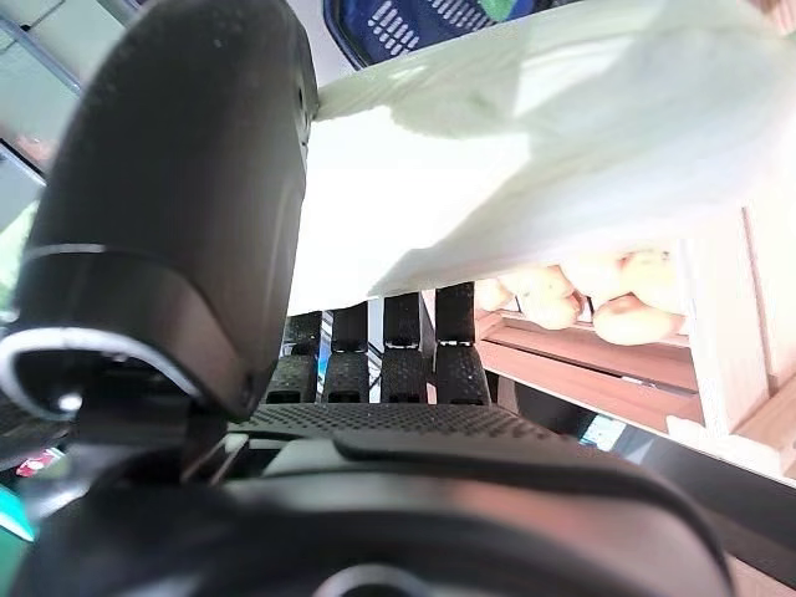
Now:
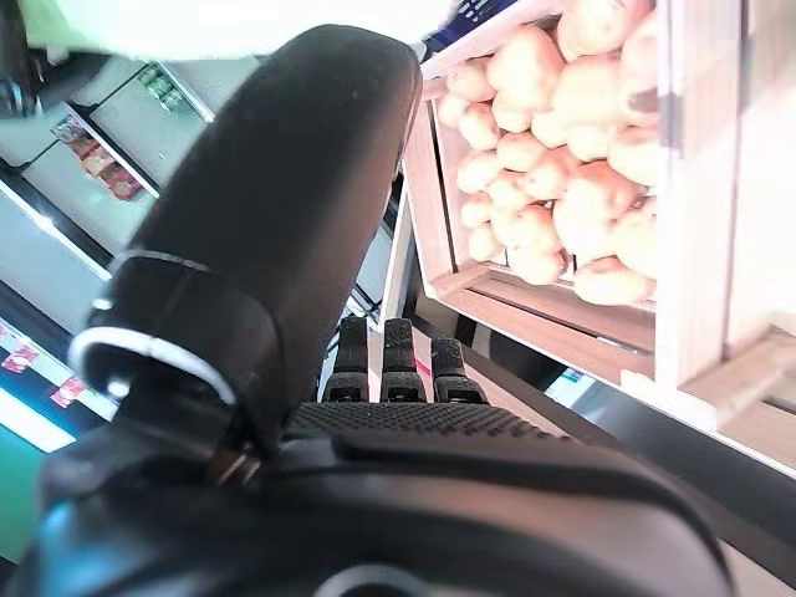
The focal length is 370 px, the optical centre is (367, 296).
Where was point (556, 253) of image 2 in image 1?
[569, 296]
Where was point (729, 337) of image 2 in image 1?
[774, 368]
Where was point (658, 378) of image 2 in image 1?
[709, 422]
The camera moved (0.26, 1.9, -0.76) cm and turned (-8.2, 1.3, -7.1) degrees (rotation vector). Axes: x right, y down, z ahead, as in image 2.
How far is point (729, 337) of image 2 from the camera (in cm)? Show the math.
In image 1: (774, 368)
Lens distortion: small
Without the rotation = (774, 368) rotated by (8.2, -1.3, 7.1) degrees = (738, 360)
Disparity in y = 360 − 337 = 23 px
Pixels from centre = 360 − 296 = 64 px
Depth = (focal length × move down − pixels from centre × move ahead) ÷ disparity = (370 × 1.9 − 64 × (-0.76)) ÷ 23 = (703 − (-48.64)) ÷ 23 = 751.64 ÷ 23 = 32.7 cm
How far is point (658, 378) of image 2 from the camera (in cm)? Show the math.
In image 1: (709, 422)
Lens distortion: small
Without the rotation = (709, 422) rotated by (8.2, -1.3, 7.1) degrees = (666, 401)
Disparity in y = 401 − 378 = 23 px
Pixels from centre = 401 − 296 = 105 px
Depth = (focal length × move down − pixels from centre × move ahead) ÷ disparity = (370 × 1.9 − 105 × (-0.76)) ÷ 23 = (703 − (-79.8)) ÷ 23 = 782.8 ÷ 23 = 34.0 cm
